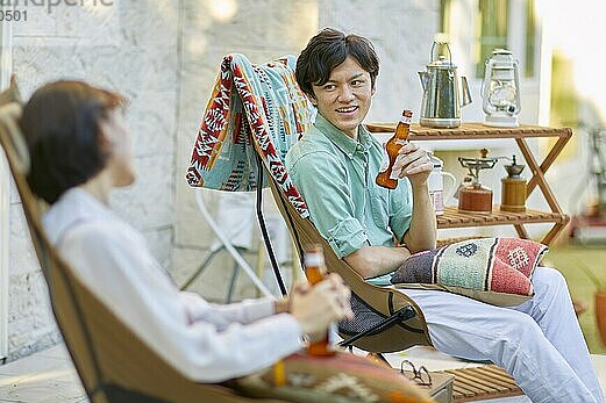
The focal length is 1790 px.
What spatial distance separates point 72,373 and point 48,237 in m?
3.32

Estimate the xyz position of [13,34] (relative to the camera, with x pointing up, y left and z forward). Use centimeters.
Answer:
(60, 105, 644)

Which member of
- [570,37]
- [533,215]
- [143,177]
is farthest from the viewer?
[570,37]

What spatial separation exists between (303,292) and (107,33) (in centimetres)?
419

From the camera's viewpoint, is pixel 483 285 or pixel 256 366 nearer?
pixel 256 366

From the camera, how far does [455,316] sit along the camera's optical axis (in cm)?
477

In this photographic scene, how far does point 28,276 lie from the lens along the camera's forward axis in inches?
263

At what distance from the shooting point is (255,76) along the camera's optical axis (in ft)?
17.2

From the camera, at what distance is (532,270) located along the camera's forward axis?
499 centimetres

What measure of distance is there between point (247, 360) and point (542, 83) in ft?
28.4

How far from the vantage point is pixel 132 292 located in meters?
2.95

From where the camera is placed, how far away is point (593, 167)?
14.1 metres

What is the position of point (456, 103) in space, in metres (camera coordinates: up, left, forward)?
(0.34, -0.53, 6.17)

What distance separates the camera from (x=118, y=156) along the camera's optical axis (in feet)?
10.4

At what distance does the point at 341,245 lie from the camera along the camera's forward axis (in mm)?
4827

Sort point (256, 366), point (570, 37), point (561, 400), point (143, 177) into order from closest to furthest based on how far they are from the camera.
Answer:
point (256, 366) → point (561, 400) → point (143, 177) → point (570, 37)

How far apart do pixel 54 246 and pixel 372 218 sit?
2.15m

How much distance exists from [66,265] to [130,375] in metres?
0.24

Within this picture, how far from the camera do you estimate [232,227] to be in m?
7.75

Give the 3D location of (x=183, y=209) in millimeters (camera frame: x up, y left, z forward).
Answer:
(-37, 541, 8062)

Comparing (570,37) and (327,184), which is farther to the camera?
(570,37)

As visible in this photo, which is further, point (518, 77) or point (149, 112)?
point (149, 112)

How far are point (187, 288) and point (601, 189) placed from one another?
20.5 feet
